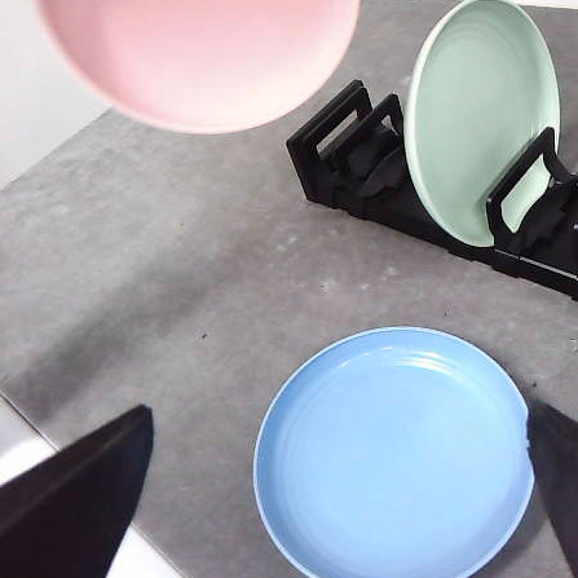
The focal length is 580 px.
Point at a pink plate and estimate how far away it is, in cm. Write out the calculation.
Position in the image: (194, 39)
Edge pixels: (64, 54), (343, 54)
Apparent size = 343 - 64 = 279 px
True size ≈ 16.9 cm
Depth = focal length · true size / apparent size = 580 · 16.9 / 279 = 35.1 cm
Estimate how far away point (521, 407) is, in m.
0.405
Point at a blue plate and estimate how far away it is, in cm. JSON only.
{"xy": [396, 451], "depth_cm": 42.5}
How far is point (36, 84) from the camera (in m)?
1.475
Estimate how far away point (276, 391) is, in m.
0.494
